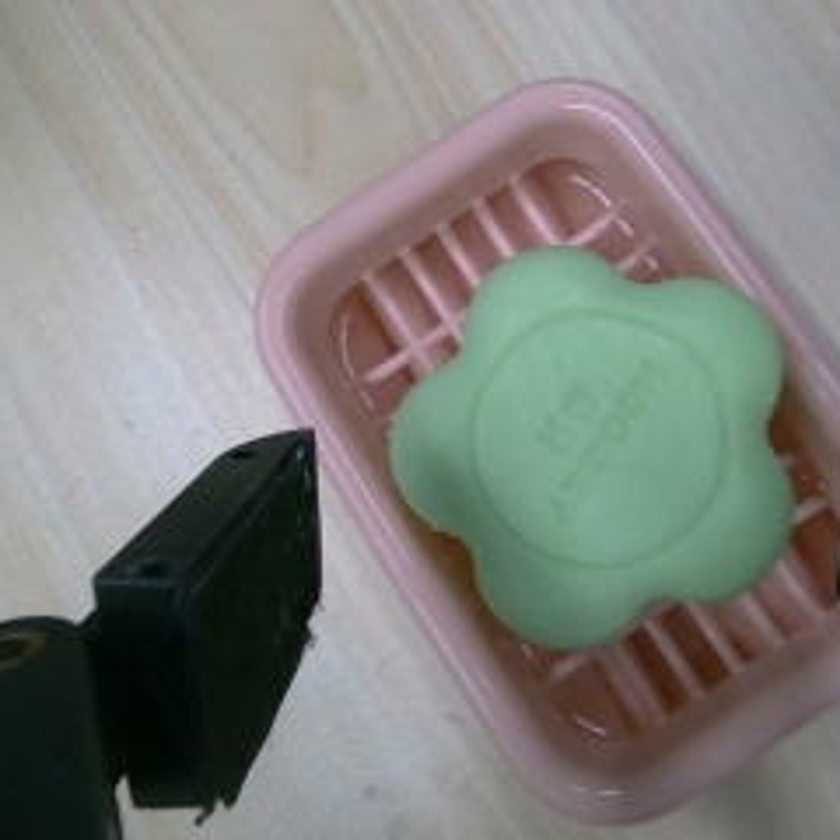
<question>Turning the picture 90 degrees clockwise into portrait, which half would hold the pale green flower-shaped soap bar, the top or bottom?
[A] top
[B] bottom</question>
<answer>[B]</answer>
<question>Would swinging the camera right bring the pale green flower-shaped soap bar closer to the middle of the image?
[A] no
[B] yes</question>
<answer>[B]</answer>
